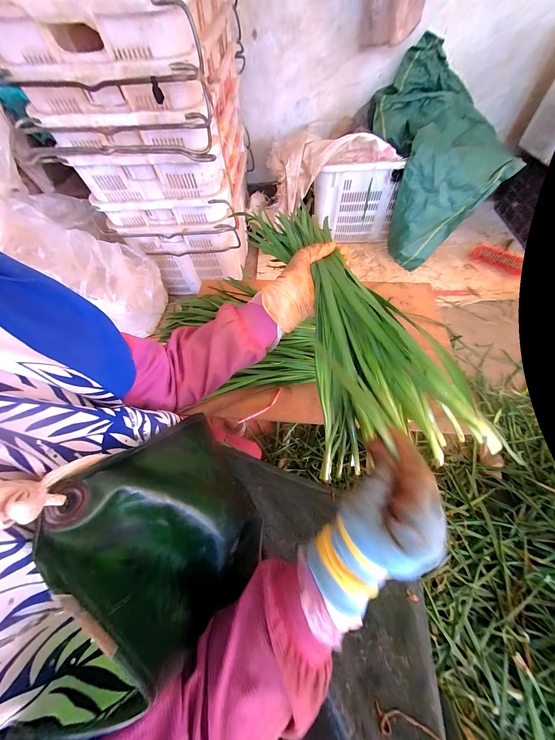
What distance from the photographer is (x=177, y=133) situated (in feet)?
1.850

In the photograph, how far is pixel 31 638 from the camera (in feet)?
0.424

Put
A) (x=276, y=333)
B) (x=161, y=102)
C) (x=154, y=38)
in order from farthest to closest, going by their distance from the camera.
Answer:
(x=161, y=102)
(x=154, y=38)
(x=276, y=333)

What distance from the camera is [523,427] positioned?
0.700 m

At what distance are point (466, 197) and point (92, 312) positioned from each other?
4.081 feet

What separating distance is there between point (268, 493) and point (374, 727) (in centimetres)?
22.3

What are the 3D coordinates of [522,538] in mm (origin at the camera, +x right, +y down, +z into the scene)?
(576, 397, 552)

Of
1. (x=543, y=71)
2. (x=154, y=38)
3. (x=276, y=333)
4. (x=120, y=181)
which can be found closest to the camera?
(x=276, y=333)

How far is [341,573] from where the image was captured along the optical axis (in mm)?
188

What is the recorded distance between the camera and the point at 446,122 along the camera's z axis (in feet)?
2.915

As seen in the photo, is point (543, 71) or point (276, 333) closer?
point (276, 333)

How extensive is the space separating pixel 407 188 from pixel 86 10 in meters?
0.995

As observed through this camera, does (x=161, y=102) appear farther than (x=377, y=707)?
Yes

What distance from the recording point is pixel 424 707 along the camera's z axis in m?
0.226

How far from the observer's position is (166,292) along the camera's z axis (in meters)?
1.061

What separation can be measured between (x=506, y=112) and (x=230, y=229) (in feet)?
4.376

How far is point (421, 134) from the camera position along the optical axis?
2.728 feet

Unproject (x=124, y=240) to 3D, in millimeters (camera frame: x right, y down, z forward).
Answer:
(-530, -447, 812)

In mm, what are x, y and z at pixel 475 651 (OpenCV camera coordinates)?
(400, 567, 473)

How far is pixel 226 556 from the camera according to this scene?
0.230 m

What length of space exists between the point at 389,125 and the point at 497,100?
1.782 feet

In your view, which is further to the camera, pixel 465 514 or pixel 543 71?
pixel 543 71

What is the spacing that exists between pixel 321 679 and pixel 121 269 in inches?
38.87
